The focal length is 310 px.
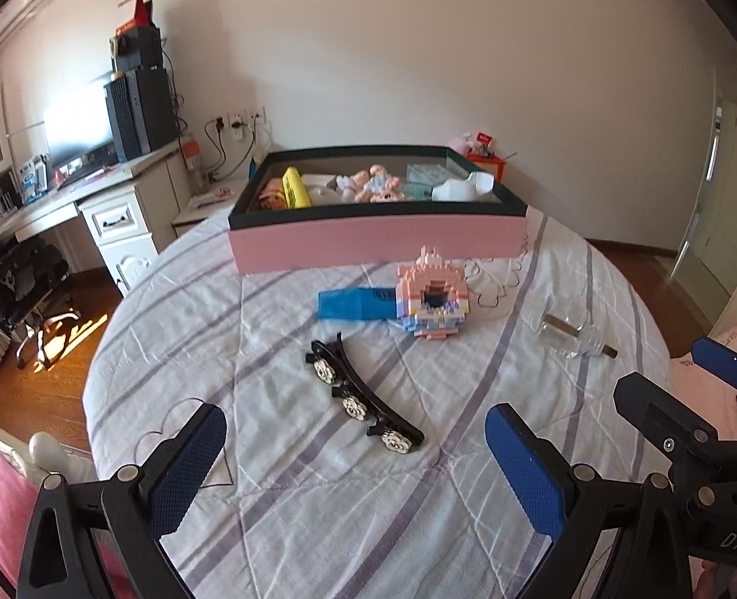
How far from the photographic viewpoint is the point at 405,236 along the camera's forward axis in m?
0.275

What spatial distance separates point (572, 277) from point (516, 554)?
10.35 inches

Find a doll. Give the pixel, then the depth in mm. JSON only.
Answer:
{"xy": [376, 184], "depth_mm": 297}

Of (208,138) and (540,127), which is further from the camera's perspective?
(540,127)

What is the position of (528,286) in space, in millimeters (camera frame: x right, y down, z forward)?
(146, -13, 260)

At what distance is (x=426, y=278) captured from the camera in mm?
208

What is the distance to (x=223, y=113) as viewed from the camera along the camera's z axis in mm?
1130

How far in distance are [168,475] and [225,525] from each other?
0.083m

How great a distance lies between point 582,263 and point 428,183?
0.212 m

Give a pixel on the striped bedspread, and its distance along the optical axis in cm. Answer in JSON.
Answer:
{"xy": [310, 515], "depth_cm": 12.0}

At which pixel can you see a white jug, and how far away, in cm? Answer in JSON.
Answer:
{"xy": [465, 187], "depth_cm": 26.4}

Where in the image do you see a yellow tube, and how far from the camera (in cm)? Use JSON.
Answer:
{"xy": [295, 188], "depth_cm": 29.7}

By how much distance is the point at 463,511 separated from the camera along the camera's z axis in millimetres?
121

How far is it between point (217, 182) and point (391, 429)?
1483 mm

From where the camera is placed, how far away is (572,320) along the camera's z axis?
22.4 centimetres

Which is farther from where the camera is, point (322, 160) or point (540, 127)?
point (540, 127)

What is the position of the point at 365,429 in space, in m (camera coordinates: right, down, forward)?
(-0.001, 0.070, 0.159)

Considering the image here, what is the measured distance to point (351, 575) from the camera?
97mm

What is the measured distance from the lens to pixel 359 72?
43.72 inches

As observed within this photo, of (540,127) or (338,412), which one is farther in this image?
(540,127)

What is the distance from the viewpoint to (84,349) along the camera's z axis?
3.514 feet
